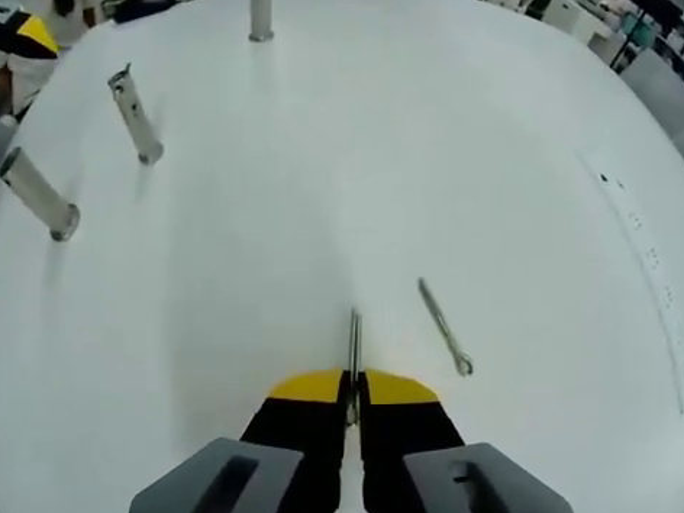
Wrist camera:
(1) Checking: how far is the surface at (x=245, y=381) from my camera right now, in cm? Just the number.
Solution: 11.9
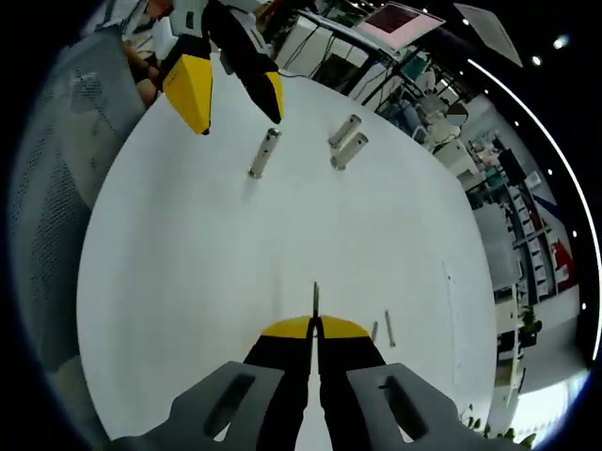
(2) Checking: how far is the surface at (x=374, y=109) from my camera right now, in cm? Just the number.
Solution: 181.5
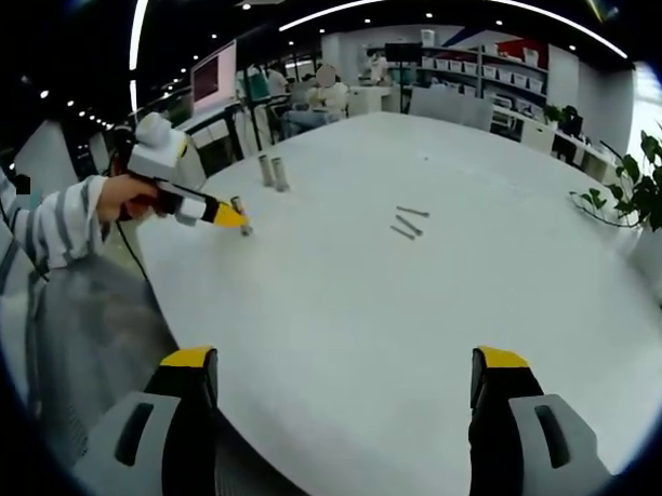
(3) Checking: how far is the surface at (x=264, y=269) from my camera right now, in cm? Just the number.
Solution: 27.6
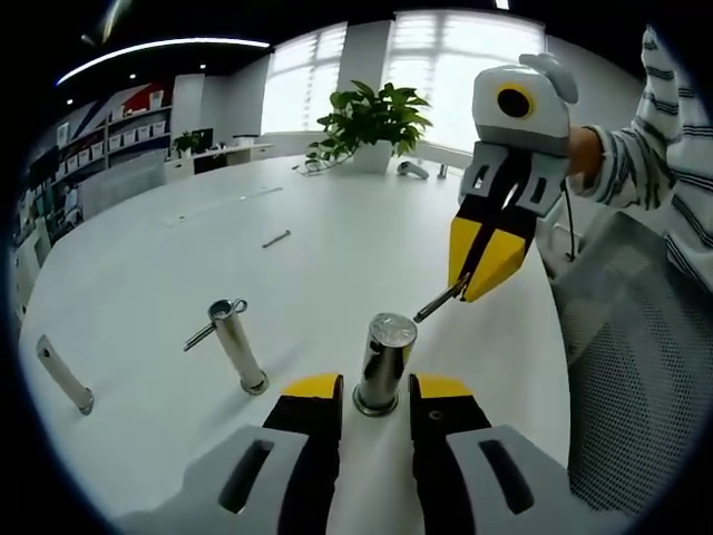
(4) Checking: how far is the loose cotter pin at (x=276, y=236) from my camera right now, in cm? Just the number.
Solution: 29.2
